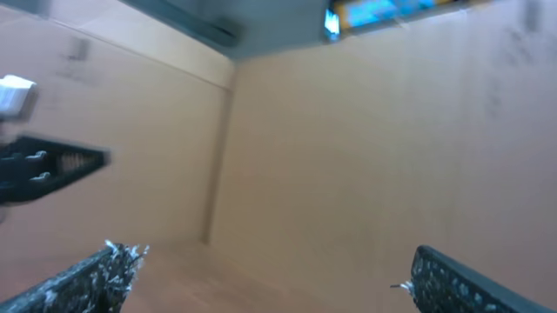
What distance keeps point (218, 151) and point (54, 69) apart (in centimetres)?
57.9

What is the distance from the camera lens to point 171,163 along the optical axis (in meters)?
1.052

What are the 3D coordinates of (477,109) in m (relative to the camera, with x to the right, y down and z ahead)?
(0.413, -0.093, 0.573)

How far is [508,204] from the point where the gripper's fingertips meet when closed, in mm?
610

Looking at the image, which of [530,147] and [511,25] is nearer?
[530,147]

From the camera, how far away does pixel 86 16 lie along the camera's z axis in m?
0.827

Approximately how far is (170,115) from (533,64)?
100.7 centimetres

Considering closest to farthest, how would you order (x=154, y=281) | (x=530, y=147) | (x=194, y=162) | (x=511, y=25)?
(x=530, y=147)
(x=511, y=25)
(x=154, y=281)
(x=194, y=162)

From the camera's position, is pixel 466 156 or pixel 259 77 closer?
pixel 466 156

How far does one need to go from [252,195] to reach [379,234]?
17.75 inches

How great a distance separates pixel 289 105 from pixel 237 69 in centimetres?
35.4

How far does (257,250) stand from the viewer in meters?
0.927

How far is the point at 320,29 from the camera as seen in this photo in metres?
2.855

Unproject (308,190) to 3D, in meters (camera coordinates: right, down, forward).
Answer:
(0.094, 0.103, 0.823)

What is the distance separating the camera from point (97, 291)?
7.6cm

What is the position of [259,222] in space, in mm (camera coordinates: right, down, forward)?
(-54, 222, 938)

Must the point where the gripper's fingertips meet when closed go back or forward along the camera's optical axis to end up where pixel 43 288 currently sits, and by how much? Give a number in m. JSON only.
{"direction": "back", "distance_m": 0.032}

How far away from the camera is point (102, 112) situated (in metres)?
0.874

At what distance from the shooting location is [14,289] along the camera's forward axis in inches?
25.20

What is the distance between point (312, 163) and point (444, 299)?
75.1cm

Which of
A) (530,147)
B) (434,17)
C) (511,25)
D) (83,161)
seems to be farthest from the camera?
(434,17)

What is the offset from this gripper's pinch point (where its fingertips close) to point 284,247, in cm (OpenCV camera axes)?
(2.5, 24.4, 75.8)

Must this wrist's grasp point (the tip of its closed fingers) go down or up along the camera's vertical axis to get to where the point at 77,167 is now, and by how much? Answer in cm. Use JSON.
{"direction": "up", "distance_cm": 2.2}

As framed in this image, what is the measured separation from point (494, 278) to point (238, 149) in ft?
2.671

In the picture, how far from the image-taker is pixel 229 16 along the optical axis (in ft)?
11.663

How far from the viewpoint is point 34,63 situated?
74.8 centimetres

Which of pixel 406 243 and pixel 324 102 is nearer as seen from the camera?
pixel 406 243
